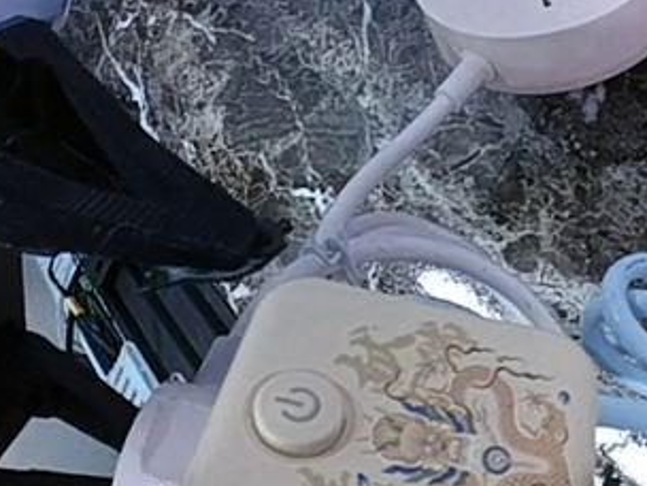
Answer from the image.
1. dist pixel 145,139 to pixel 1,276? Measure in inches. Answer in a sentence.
I get 2.9 in.
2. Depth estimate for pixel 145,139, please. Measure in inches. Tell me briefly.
5.8 in, roughly.
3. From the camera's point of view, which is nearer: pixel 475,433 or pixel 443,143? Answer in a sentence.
Pixel 475,433 is nearer.
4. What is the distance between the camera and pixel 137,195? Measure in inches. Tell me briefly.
Around 5.3 in.
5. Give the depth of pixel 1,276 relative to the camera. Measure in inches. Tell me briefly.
Roughly 7.4 in.
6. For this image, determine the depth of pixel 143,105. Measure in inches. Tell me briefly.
Roughly 19.1 in.
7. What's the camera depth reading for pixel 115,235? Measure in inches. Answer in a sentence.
It's roughly 4.9 in from the lens.
